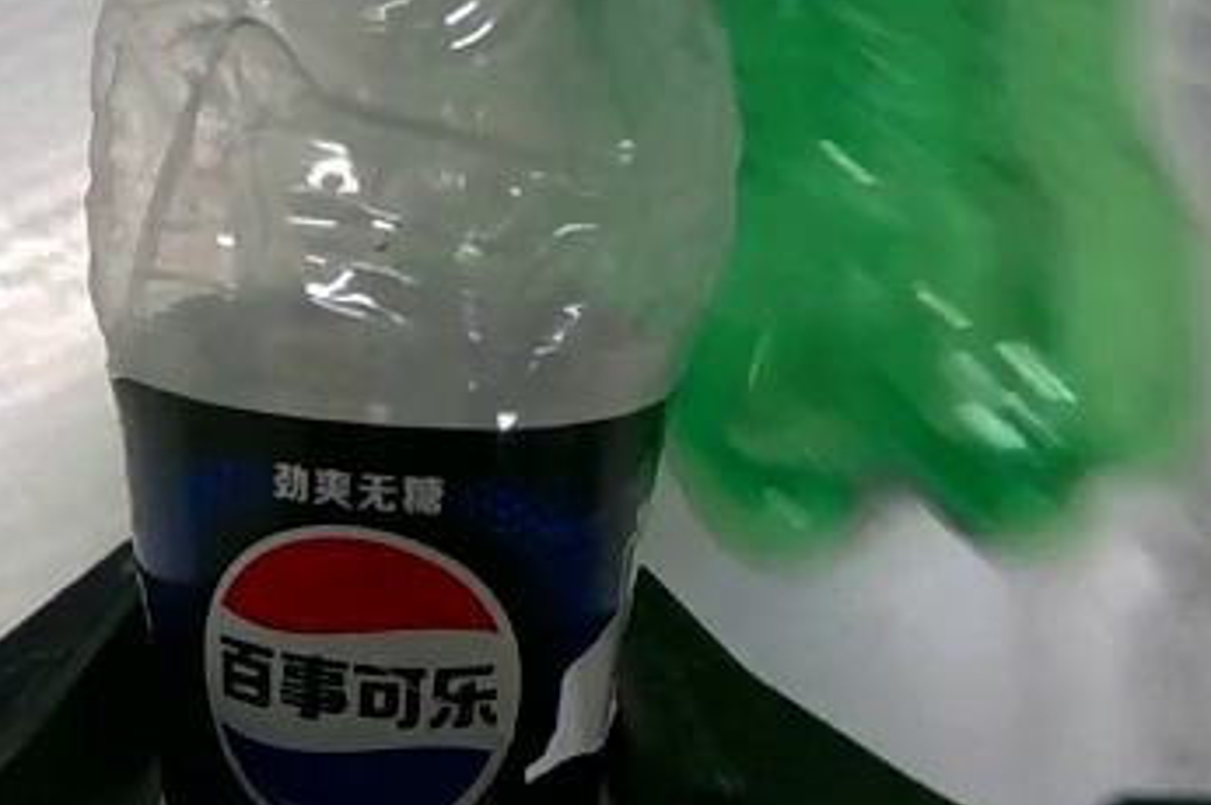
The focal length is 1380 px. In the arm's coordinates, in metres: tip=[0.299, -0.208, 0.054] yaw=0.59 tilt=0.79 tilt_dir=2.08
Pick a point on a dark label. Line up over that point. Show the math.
Dark label: at (383, 603)
Going straight down, the gripper lands at: (385, 586)
Gap right in the picture ≈ -0.001 m
Gap up in the picture ≈ 0.009 m
Picture right, in the arm's axes = (cos(yaw), sin(yaw)) = (cos(0.59), sin(0.59)) = (0.831, 0.556)
Picture up, in the arm's axes = (-sin(yaw), cos(yaw)) = (-0.556, 0.831)
Move = gap right × picture right + gap up × picture up = -0.001 × (0.831, 0.556) + 0.009 × (-0.556, 0.831) = (-0.006, 0.007) m
Target = tip + move = (0.299, -0.208) + (-0.006, 0.007) = (0.293, -0.201) m
Length of the move = √((-0.006)² + 0.007²) = 0.009 m
Lined up before the move (within 0.02 m)? 0.009 < 0.02, so yes
